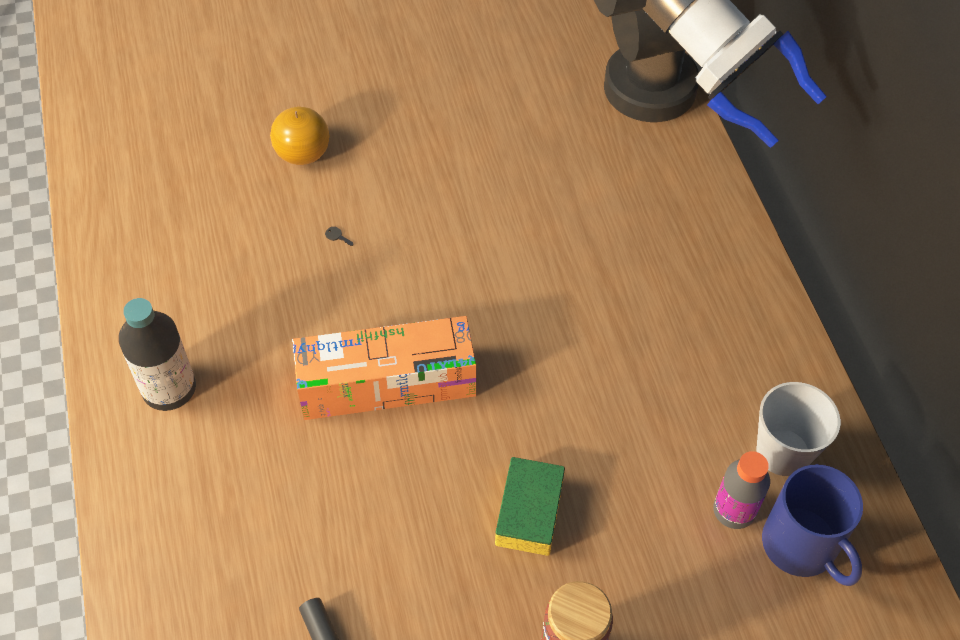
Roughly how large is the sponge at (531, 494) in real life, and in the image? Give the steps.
Physical size ~ 9.9 cm
Endpoints: (521, 550), (538, 461)
Size in the image = sqrt((538 - 521)**2 + (550 - 461)**2) = 91 px
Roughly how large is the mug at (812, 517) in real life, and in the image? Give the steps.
Physical size ~ 12.0 cm
Endpoints: (811, 575), (813, 465)
Size in the image = sqrt((813 - 811)**2 + (575 - 465)**2) = 110 px
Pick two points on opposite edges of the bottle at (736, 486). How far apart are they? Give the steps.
Physical size ~ 4.7 cm
Endpoints: (722, 480), (763, 499)
Size in the image = sqrt((763 - 722)**2 + (499 - 480)**2) = 45 px
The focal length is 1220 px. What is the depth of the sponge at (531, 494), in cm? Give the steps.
Depth = focal length * physical size / size in the image = 1220 * 9.9 / 91 = 132.7 cm
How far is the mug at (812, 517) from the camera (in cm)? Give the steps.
Depth = focal length * physical size / size in the image = 1220 * 12.0 / 110 = 133.1 cm
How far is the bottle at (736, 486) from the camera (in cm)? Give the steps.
Depth = focal length * physical size / size in the image = 1220 * 4.7 / 45 = 127.4 cm
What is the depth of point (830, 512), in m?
1.319
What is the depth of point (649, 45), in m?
1.555
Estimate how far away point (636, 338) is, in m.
1.474
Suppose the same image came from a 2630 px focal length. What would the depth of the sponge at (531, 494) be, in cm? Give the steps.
Depth = focal length * physical size / size in the image = 2630 * 9.9 / 91 = 286.1 cm
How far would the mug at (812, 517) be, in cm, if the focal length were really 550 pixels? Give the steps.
Depth = focal length * physical size / size in the image = 550 * 12.0 / 110 = 60.0 cm
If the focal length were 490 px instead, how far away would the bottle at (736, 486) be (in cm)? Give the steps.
Depth = focal length * physical size / size in the image = 490 * 4.7 / 45 = 51.2 cm
